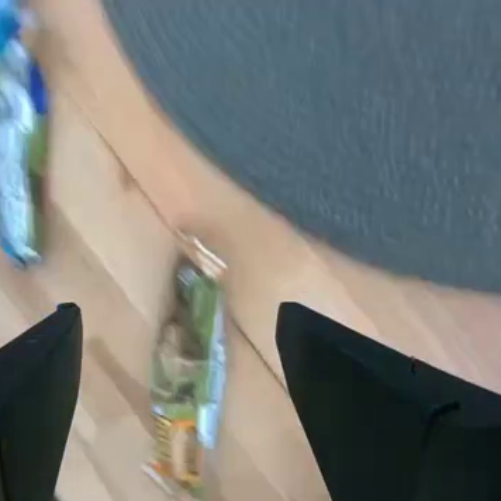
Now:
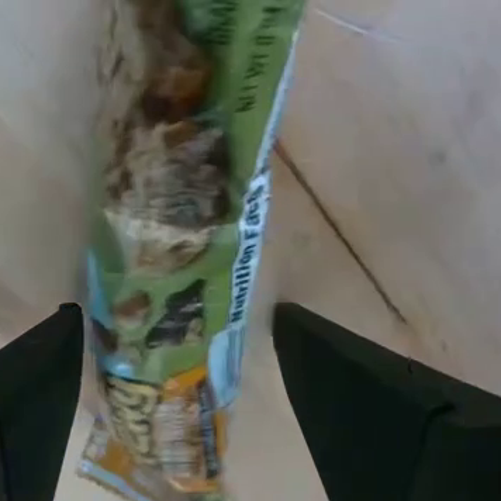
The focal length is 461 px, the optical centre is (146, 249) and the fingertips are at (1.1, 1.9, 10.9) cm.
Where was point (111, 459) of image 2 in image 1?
[160, 468]
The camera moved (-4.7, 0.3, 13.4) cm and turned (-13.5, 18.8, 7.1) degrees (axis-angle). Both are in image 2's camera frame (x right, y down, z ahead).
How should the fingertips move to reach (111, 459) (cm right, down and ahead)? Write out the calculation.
In image 1: (160, 468)
Lens distortion: small
With the camera's turn undone = (160, 468) rotated by (13.5, -18.8, -7.1) degrees = (29, 357)
Disparity in y = 357 - 459 = -102 px
Pixels from centre = 357 - 249 = 108 px
Depth = (focal length · move down - pixels from centre · move ahead) / disparity = (461 · 0.3 - 108 · 13.4) / (-102) = (138.3 - 1447.2) / (-102) = -1308.9 / (-102) = 12.8 cm
Right of the camera = (x - centre x) · depth / focal length = (111 - 146) · 12.8 / 461 = -1.0 cm
Down from the camera = (y - centre y) · depth / focal length = (459 - 249) · 12.8 / 461 = 5.8 cm
Offset = (right, down, depth) - fingertips = (-1.0, 5.8, 12.8) - (1.1, 1.9, 10.9) = (-2.1, 3.9, 1.9) cm
Between the fingers? no
